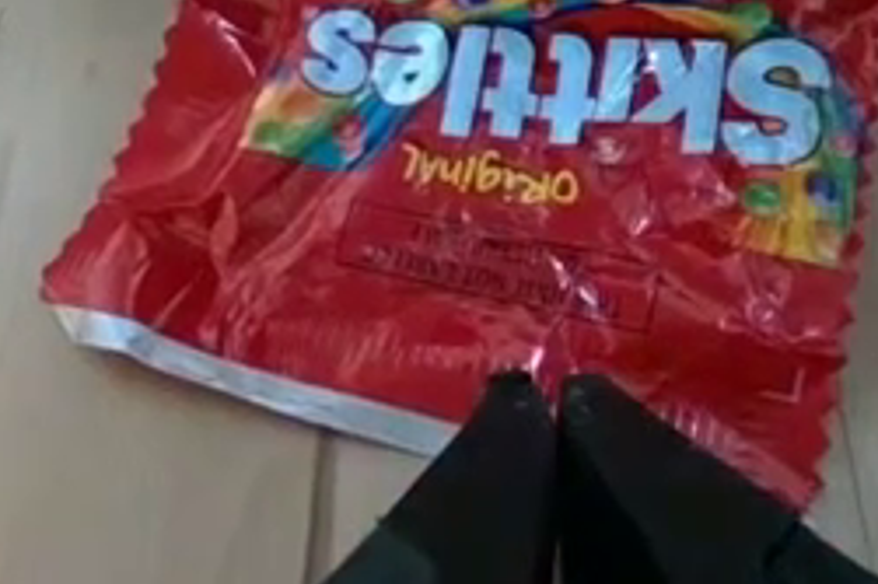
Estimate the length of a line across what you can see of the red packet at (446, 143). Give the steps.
Physical size ≈ 7.8 cm
Edges: (144, 101), (862, 201)
Size in the image = sqrt((862 - 144)^2 + (201 - 101)^2) = 725 px
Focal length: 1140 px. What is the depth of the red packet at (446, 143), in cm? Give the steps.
Depth = focal length * physical size / size in the image = 1140 * 7.8 / 725 = 12.3 cm
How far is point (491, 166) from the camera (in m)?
0.12
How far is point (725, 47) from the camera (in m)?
0.12
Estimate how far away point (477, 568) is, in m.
0.07
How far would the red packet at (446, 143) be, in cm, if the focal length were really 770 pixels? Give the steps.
Depth = focal length * physical size / size in the image = 770 * 7.8 / 725 = 8.3 cm
